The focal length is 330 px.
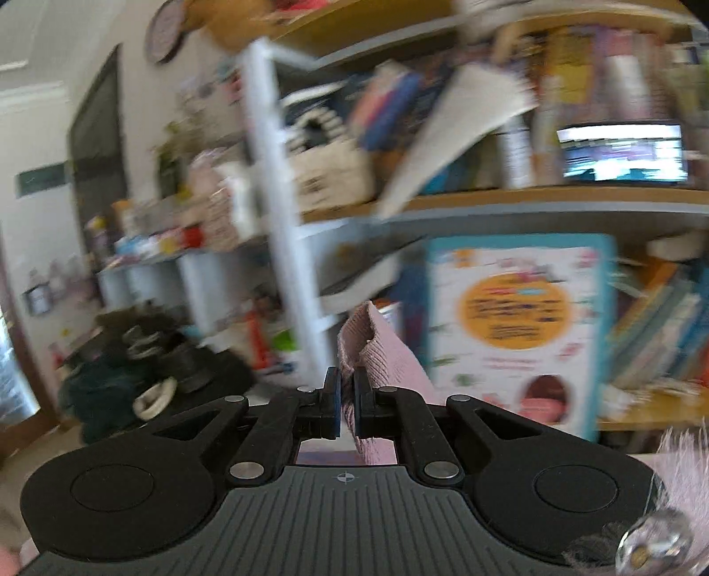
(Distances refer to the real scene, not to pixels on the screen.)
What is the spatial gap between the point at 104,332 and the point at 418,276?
817 mm

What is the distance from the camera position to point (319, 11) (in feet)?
1.08

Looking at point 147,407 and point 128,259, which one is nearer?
point 147,407

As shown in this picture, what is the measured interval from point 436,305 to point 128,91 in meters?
1.61

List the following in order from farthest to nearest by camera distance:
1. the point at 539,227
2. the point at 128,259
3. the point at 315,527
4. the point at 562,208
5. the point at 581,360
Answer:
the point at 128,259 → the point at 539,227 → the point at 562,208 → the point at 581,360 → the point at 315,527

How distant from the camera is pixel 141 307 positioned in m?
0.83

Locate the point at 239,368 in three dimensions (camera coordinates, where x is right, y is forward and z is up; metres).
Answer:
(-0.218, 0.661, -0.153)

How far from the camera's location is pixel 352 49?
16.55 inches

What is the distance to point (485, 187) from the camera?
0.37m

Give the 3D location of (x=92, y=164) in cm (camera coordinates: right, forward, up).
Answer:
(-151.6, 146.6, 79.5)

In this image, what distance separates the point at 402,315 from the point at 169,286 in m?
0.93

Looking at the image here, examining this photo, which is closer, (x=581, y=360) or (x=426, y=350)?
(x=581, y=360)

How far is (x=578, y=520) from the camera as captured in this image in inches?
1.37

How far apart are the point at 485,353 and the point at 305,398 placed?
344 millimetres

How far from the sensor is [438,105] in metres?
0.34

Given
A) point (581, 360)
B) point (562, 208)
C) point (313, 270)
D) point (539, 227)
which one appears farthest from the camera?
point (313, 270)

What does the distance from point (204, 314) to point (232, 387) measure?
24.9 cm

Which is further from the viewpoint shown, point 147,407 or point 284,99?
point 147,407

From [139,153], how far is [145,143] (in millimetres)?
77

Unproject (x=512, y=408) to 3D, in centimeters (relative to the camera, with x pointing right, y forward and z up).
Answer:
(21.3, 36.0, -14.2)

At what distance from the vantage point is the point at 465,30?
0.985 ft

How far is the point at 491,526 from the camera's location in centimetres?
4.0

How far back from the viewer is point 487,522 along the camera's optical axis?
42 millimetres
